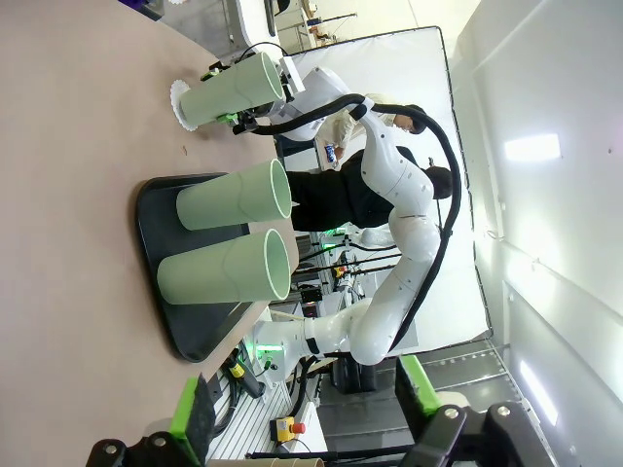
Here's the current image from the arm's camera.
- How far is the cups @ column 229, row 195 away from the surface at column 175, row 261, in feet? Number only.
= 0.4
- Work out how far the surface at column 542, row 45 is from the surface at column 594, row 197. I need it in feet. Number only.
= 4.3
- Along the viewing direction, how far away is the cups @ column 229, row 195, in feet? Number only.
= 1.5
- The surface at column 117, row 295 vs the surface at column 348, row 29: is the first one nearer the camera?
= Yes.
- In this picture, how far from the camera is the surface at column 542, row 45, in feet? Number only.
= 6.9
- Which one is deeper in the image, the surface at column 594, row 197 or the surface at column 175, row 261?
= surface at column 594, row 197
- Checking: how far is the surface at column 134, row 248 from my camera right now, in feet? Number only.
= 1.3
